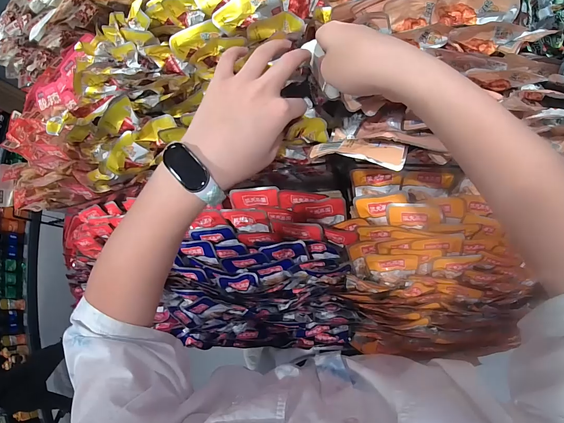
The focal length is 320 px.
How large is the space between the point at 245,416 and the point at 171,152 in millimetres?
220

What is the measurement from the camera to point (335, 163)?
0.41m

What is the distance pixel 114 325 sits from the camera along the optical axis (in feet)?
0.89

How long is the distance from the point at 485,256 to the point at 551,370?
0.779 feet

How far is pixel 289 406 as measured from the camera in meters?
0.24

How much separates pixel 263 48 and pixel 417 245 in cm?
29.5

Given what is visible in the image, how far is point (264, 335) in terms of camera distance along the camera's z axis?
46.0cm

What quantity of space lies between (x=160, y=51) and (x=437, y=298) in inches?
19.05

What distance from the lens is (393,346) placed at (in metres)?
0.40

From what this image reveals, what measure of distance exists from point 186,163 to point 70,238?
20.56 inches

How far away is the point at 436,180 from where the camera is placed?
1.261 feet

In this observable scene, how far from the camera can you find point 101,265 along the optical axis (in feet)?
0.86

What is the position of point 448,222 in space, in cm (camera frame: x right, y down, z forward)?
(21.8, 1.0, 38.3)

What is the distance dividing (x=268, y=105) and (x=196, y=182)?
0.09 metres

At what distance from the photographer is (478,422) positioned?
164mm

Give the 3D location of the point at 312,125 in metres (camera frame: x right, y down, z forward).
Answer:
(0.030, -0.091, 0.326)

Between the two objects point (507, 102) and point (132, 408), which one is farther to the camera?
point (507, 102)

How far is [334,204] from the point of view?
17.03 inches

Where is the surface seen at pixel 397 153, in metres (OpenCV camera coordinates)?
(0.100, -0.053, 0.267)
